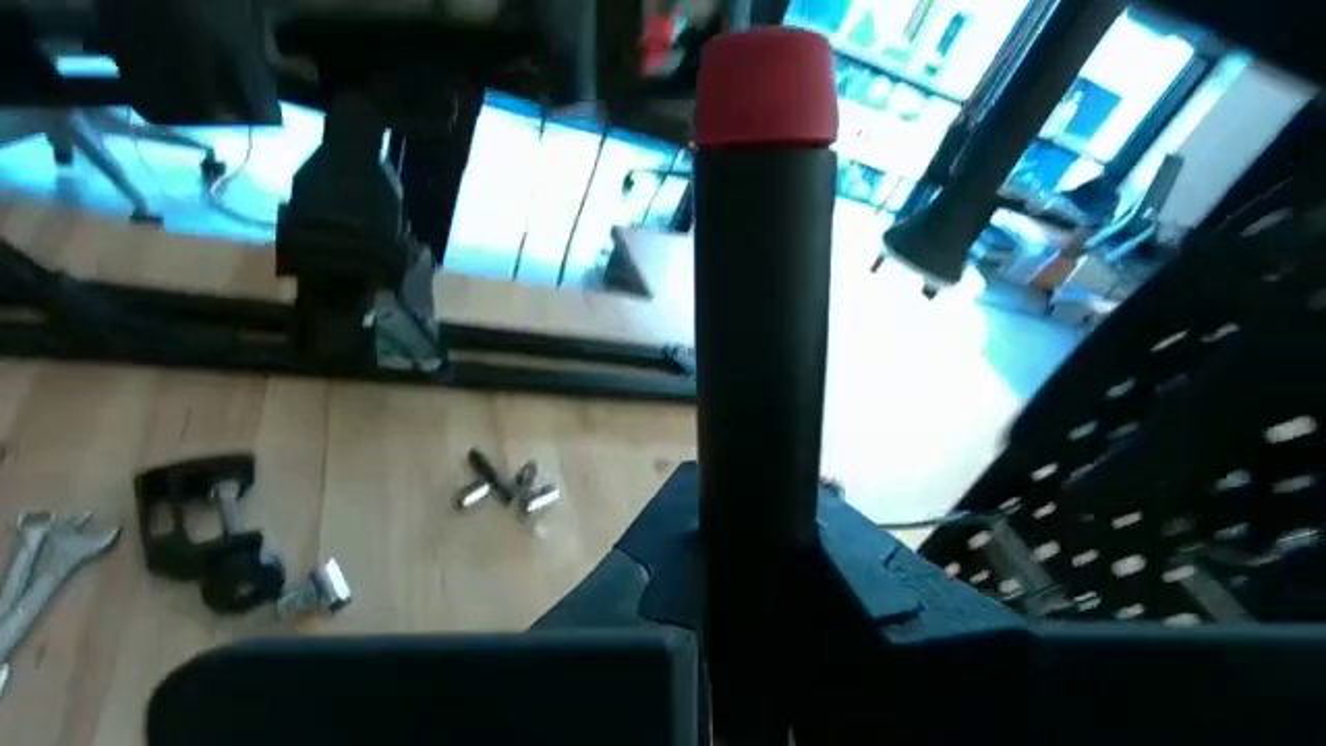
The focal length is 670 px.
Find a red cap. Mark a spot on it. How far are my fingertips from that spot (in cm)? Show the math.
Where the fingertips would meet: at (741, 491), depth ≈ 10.9 cm
Red cap: at (767, 96), depth ≈ 6.9 cm
Ahead = object depth - fingertip depth = 6.9 - 10.9 = -4.0 cm
Right of the fingertips ≈ -0.1 cm
Down from the fingertips ≈ -4.7 cm
Straight-line distance = sqrt(ahead^2 + right^2 + down^2) = sqrt((-4.0)^2 + (-0.1)^2 + (-4.7)^2) = 6.2 cm
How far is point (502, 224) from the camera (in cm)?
237.4
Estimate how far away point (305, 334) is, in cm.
51.1
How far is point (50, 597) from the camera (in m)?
0.347
